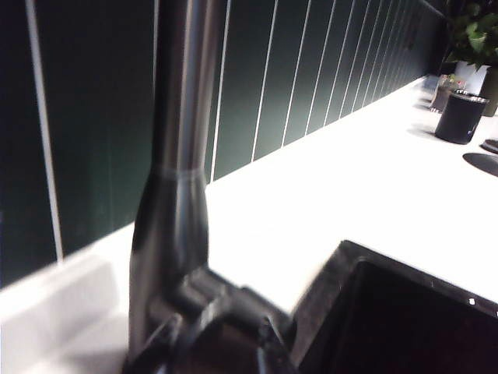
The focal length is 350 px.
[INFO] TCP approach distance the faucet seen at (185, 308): 2.2 inches.
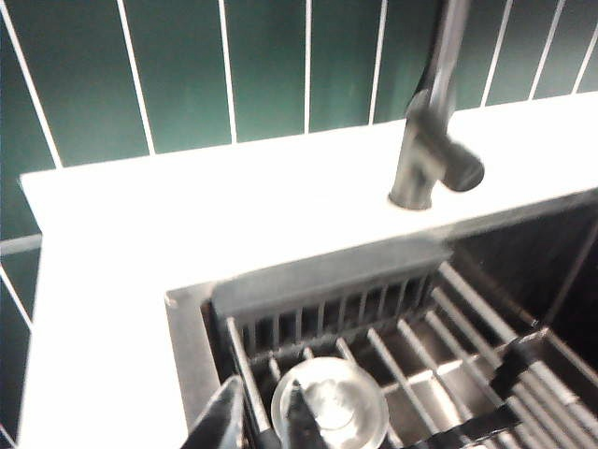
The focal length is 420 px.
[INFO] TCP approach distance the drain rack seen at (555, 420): 4.9 inches.
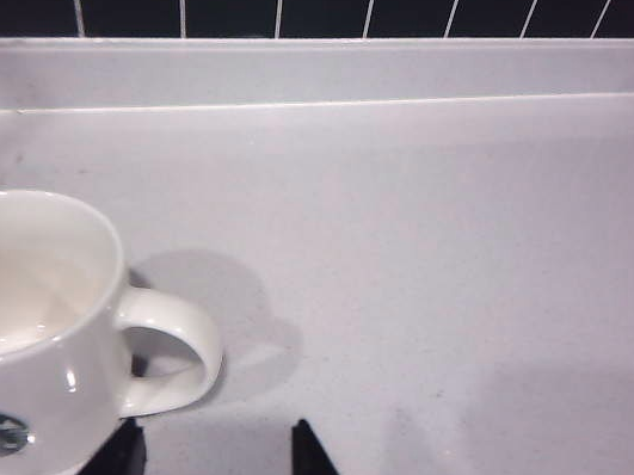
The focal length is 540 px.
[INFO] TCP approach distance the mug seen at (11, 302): 5.1 inches.
